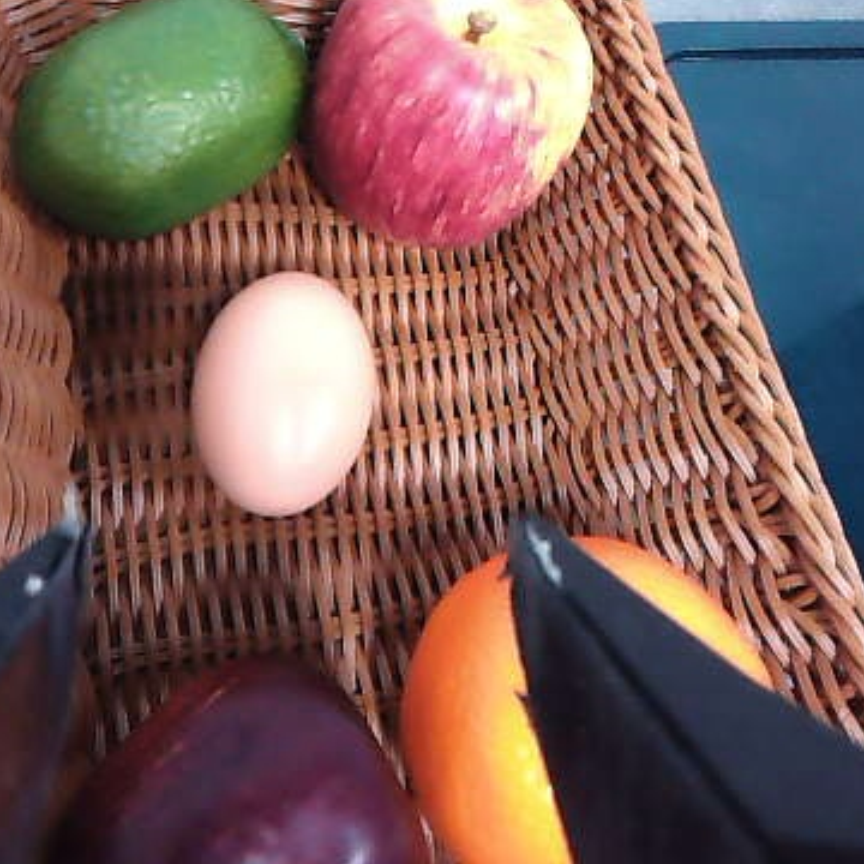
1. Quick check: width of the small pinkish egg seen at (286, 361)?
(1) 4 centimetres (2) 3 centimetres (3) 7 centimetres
1
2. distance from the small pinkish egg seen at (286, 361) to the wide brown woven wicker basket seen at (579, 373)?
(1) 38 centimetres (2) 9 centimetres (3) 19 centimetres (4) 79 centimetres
2
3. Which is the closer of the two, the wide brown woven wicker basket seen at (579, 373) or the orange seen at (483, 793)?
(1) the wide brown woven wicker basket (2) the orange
2
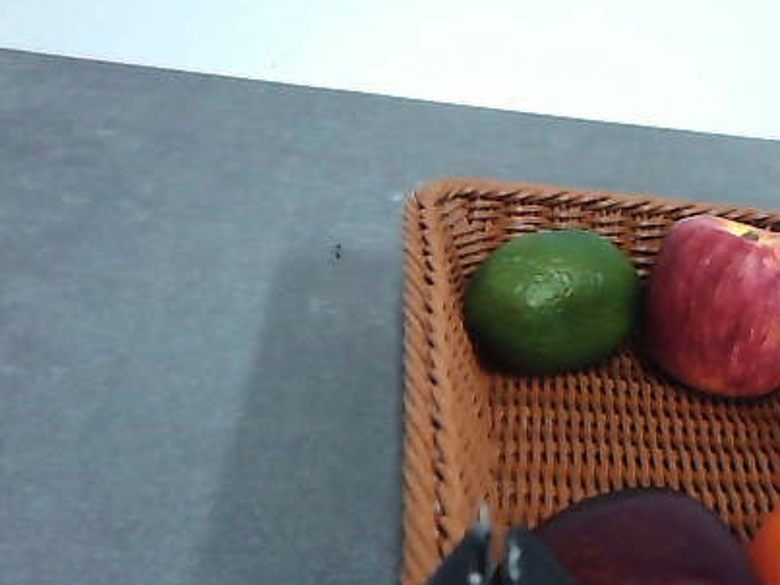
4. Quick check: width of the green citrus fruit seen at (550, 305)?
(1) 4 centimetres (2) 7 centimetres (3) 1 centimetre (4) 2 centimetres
2
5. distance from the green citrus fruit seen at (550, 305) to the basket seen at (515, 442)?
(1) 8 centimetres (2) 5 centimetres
2
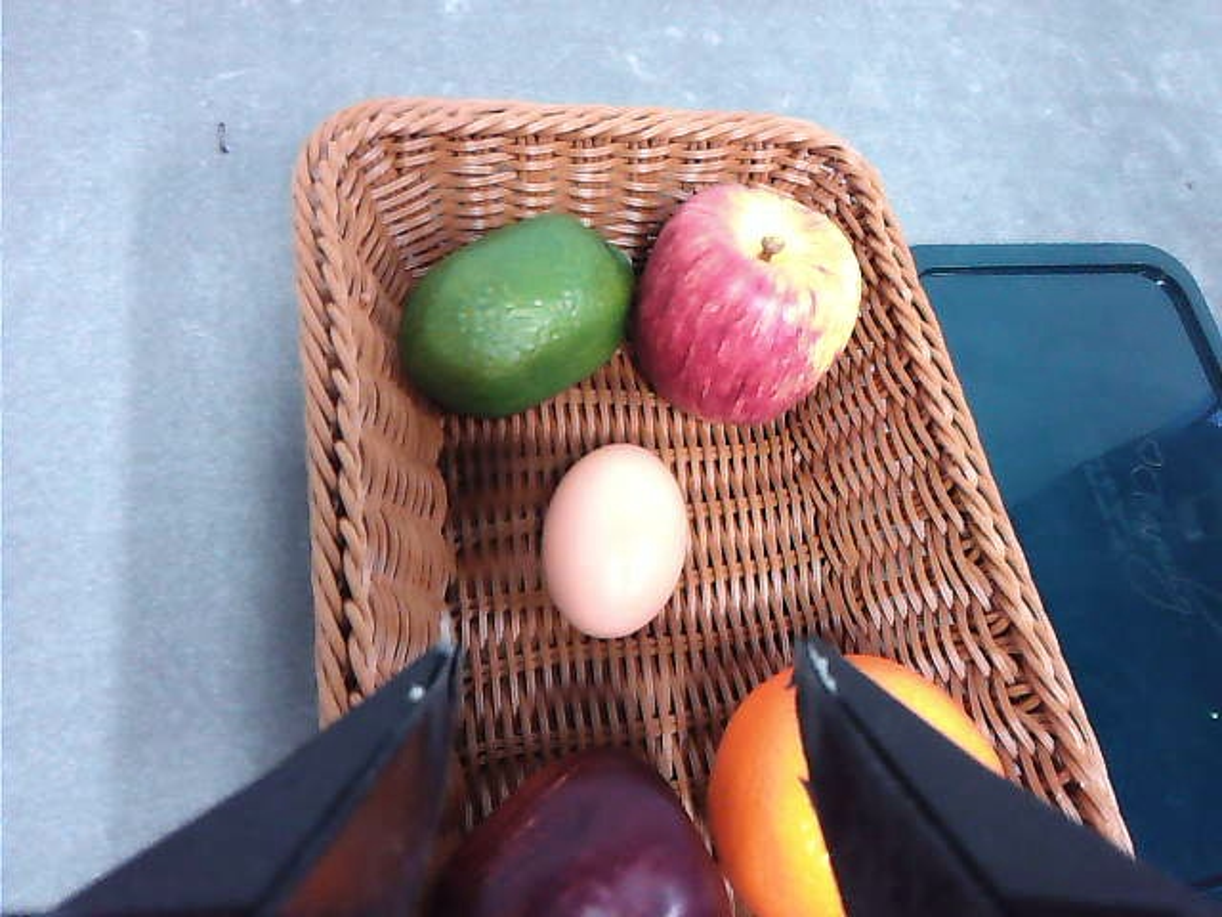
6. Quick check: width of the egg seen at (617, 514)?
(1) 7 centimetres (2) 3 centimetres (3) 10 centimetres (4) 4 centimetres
4
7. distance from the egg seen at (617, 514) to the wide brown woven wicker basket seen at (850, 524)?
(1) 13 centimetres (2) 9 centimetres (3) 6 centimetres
2
